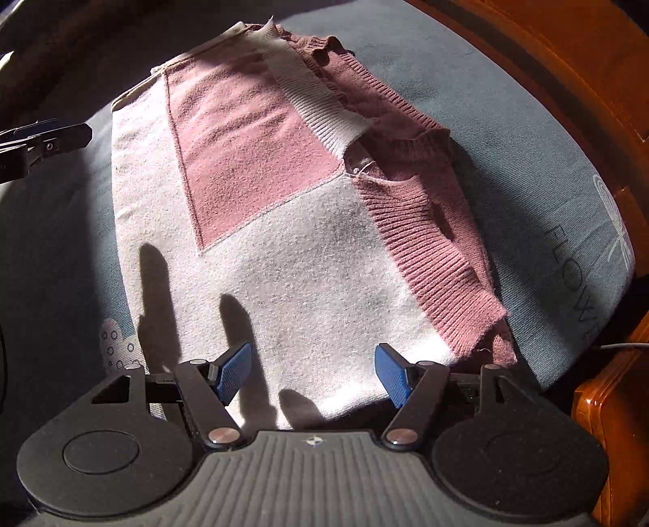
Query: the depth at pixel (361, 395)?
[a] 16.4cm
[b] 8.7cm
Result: a
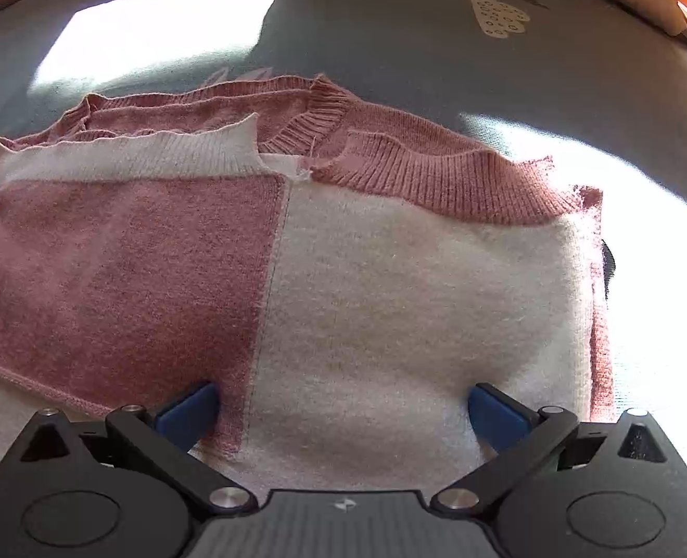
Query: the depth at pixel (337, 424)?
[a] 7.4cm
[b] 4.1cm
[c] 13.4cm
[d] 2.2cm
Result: c
